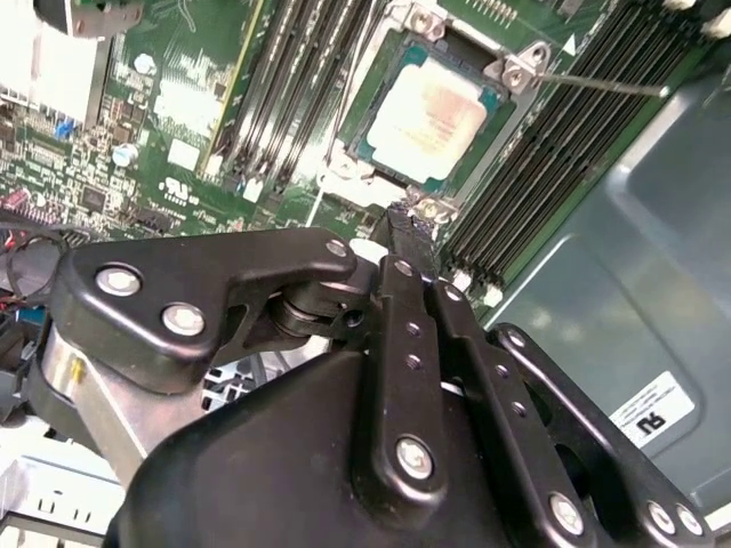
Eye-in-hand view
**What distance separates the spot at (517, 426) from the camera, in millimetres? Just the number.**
79

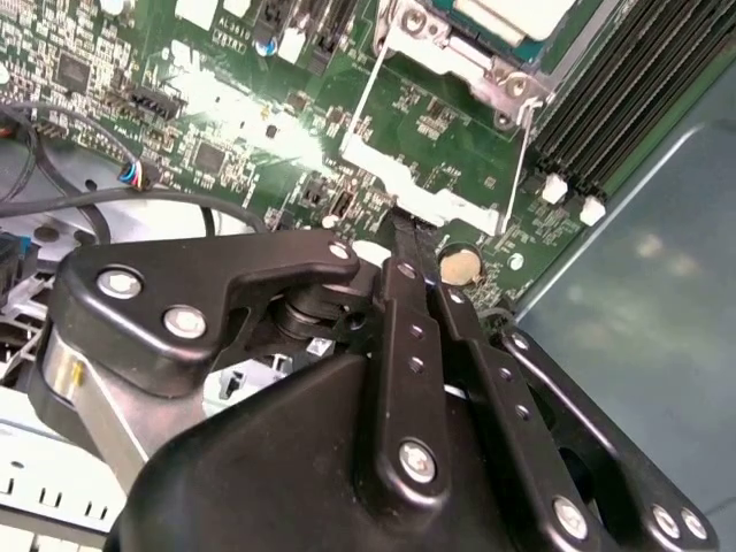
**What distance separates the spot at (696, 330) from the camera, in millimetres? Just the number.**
143

